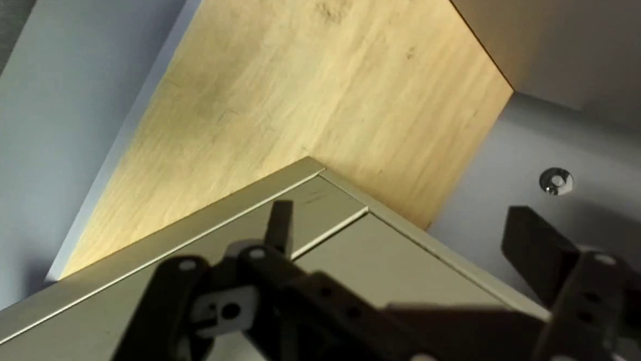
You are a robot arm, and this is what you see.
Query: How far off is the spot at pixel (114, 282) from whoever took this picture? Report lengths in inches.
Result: 14.6 in
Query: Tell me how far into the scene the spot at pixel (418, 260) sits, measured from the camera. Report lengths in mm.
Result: 374 mm
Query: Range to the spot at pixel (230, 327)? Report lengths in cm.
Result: 11.6 cm
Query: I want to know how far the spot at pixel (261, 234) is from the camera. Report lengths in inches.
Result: 16.0 in
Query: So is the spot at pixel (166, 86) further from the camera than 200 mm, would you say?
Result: yes
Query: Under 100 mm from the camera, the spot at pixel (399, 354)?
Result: yes
